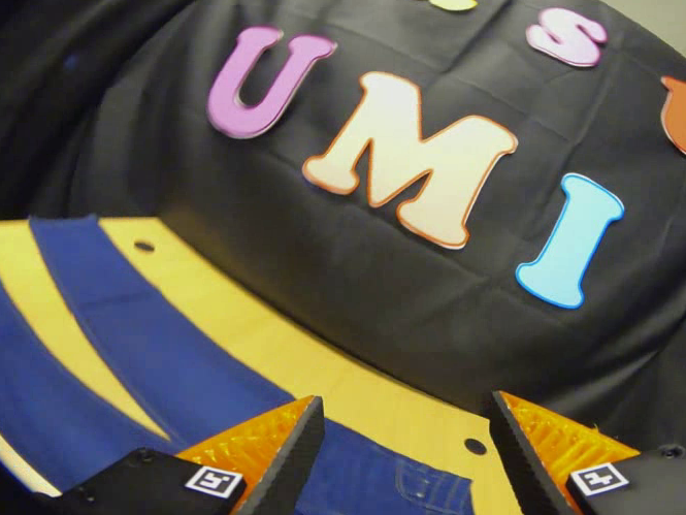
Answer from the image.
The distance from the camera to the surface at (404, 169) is 24 inches.
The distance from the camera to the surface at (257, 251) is 29 inches.
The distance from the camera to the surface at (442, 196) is 23 inches.
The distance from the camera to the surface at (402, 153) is 24 inches.
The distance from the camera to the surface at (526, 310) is 23 inches.
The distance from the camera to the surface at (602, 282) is 22 inches.
